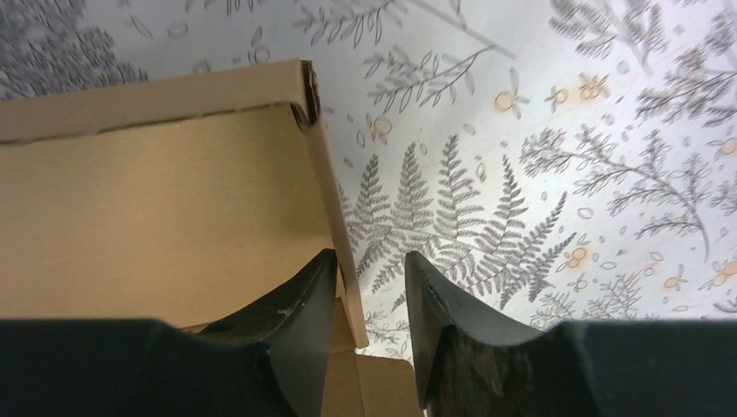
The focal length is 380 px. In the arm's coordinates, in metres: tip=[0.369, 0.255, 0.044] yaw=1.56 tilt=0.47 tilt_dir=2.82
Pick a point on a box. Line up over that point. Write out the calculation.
Box: at (169, 206)
Spot straight below the gripper: (359, 218)
Error right in the picture ≈ -0.079 m
Error up in the picture ≈ 0.019 m
Picture right, in the arm's axes = (cos(yaw), sin(yaw)) = (cos(1.56), sin(1.56)) = (0.011, 1.000)
Picture up, in the arm's axes = (-sin(yaw), cos(yaw)) = (-1.000, 0.011)
Move = error right × picture right + error up × picture up = -0.079 × (0.011, 1.000) + 0.019 × (-1.000, 0.011) = (-0.020, -0.079) m
Goal = tip + move = (0.369, 0.255) + (-0.020, -0.079) = (0.349, 0.176) m
Distance to move = √((-0.020)² + (-0.079)²) = 0.081 m
Already lined up (within 0.02 m)? 0.081 ≥ 0.02, so no
